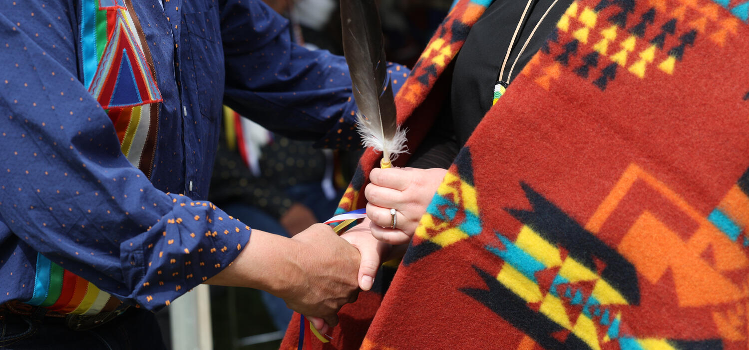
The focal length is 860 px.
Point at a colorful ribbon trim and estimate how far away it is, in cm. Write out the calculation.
Position in the image: (65, 290)
Edge pixels: (35, 278), (103, 306)
Size in pixels = sqrt((103 - 35)^2 + (306 - 278)^2) = 74 px
True size ≈ 8.0 cm
Depth = focal length * true size / size in pixels = 860 * 8.0 / 74 = 93.0 cm
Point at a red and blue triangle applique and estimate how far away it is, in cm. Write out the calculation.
Position in the image: (124, 72)
Edge pixels: (118, 10), (127, 106)
Size in pixels = sqrt((127 - 118)^2 + (106 - 10)^2) = 96 px
True size ≈ 10.3 cm
Depth = focal length * true size / size in pixels = 860 * 10.3 / 96 = 92.3 cm
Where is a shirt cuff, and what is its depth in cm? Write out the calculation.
Position in the image: (180, 252)
Edge pixels: (121, 297), (236, 219)
Size in pixels = sqrt((236 - 121)^2 + (297 - 219)^2) = 139 px
True size ≈ 14.1 cm
Depth = focal length * true size / size in pixels = 860 * 14.1 / 139 = 87.2 cm
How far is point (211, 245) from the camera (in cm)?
88.6
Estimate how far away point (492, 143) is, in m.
0.90
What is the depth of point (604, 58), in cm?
89.0
